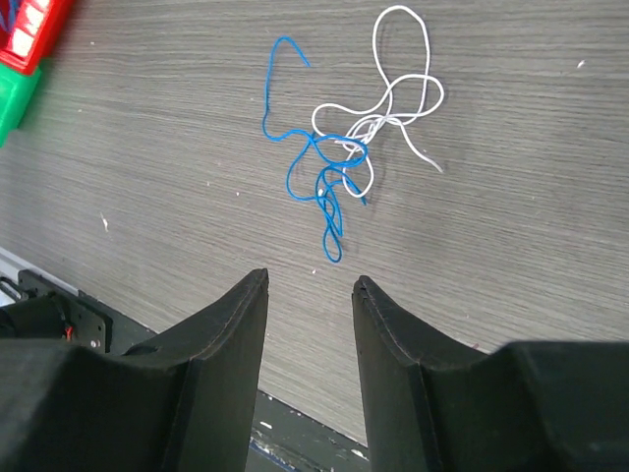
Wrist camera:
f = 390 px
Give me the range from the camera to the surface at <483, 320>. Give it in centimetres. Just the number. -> 24.6
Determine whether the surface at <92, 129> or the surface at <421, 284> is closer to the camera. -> surface at <421, 284>
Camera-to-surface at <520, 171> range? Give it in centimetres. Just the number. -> 22.3
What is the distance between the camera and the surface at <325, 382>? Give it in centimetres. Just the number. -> 31.4
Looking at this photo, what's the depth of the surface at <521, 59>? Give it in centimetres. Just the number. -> 21.4
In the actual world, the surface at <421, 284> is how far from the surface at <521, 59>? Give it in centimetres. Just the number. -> 14.8
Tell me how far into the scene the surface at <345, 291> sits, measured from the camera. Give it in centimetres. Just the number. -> 29.2
